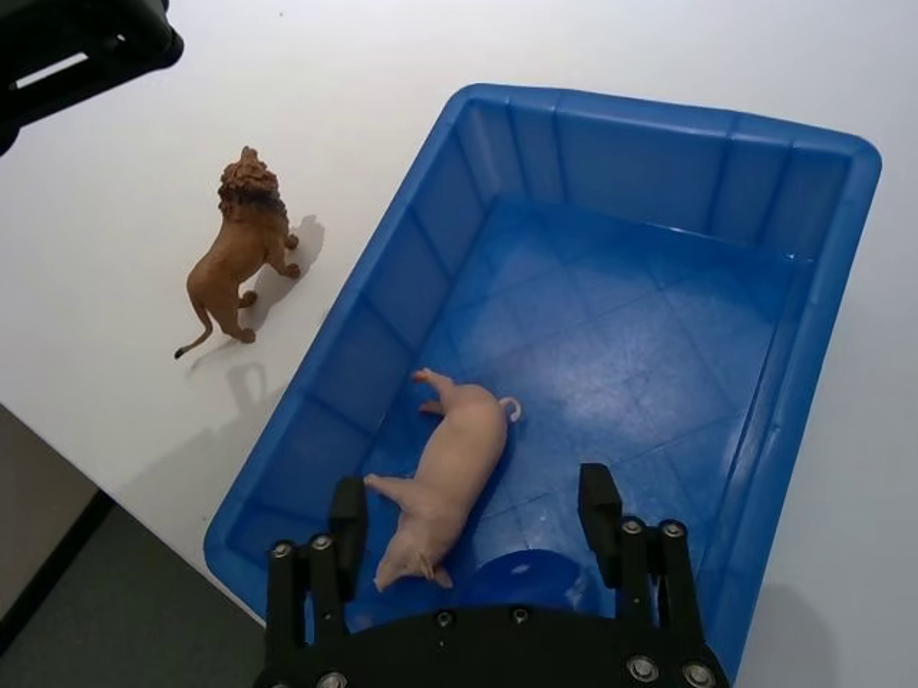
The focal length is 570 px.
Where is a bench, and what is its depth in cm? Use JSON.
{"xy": [432, 42], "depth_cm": 40.2}
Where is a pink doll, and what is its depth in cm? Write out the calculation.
Pixel: (443, 479)
Endpoints: (383, 590), (468, 384)
Apparent span = sqrt((468 - 383)^2 + (590 - 384)^2) = 223 px
Physical span: about 9.7 cm
Distance from the camera = focal length * physical span / apparent span = 570 * 9.7 / 223 = 24.8 cm
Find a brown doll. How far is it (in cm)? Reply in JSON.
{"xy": [237, 258], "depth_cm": 30.8}
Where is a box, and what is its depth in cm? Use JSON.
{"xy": [644, 105], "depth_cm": 23.8}
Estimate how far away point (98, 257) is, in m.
0.410
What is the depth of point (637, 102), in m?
0.240
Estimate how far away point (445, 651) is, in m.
0.105
